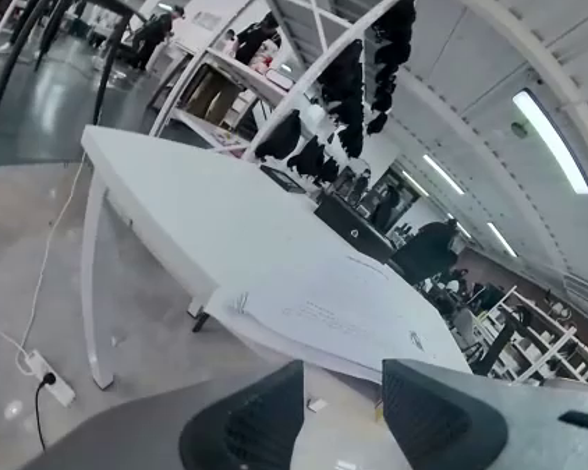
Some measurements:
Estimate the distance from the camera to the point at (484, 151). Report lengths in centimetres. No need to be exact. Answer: 229
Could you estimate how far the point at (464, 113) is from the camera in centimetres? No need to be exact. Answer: 220
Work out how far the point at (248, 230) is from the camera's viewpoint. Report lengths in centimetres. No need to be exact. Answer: 27
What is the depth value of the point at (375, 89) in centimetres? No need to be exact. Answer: 141
